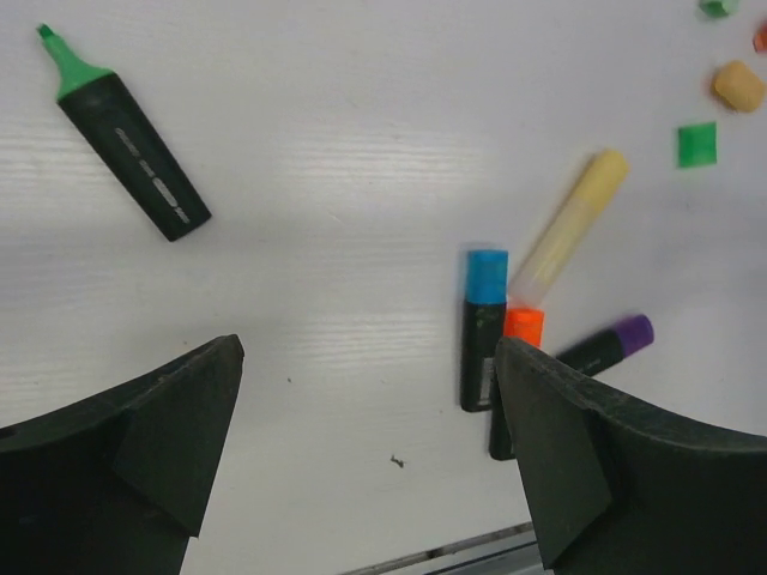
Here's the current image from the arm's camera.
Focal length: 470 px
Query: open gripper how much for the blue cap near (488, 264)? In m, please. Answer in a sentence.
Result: I'd estimate 0.025 m.
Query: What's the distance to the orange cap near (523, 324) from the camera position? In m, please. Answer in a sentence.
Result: I'd say 0.302 m.
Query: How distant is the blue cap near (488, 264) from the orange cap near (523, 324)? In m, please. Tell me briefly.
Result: roughly 0.049 m
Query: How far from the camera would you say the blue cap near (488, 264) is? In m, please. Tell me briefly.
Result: 0.285 m from the camera.
